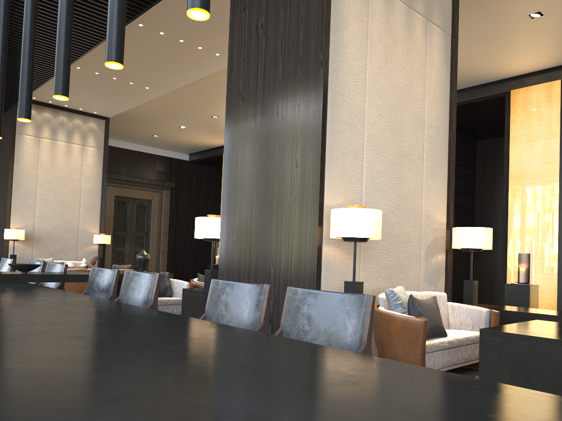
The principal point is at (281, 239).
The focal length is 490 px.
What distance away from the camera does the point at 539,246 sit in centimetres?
839

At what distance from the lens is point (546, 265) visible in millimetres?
8301

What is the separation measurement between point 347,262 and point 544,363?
5.17ft

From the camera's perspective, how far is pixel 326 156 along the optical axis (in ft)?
12.5

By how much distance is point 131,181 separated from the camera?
602 inches

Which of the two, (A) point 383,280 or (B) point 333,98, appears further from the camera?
(A) point 383,280

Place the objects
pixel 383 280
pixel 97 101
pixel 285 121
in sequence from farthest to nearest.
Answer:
pixel 97 101 → pixel 383 280 → pixel 285 121

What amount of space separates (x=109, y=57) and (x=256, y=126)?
275 cm

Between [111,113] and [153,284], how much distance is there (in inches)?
377

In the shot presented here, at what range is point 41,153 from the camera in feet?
35.2

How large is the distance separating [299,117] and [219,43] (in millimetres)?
4177

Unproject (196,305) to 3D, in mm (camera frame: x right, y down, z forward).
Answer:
(-1005, 792, 5794)

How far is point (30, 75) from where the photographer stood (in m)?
2.40

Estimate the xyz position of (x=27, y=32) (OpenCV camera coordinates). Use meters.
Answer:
(-1.25, -1.02, 2.39)

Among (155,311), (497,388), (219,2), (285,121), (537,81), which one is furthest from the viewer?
(537,81)

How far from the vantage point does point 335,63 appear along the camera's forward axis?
389 cm

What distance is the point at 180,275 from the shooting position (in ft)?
54.5

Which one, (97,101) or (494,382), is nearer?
(494,382)

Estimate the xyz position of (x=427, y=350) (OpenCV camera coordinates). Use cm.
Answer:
(111, 84, 366)

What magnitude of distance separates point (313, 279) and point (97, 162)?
30.8 feet

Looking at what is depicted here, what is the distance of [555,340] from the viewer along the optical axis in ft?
9.67

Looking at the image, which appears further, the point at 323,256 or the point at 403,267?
the point at 403,267

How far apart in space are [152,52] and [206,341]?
749 cm
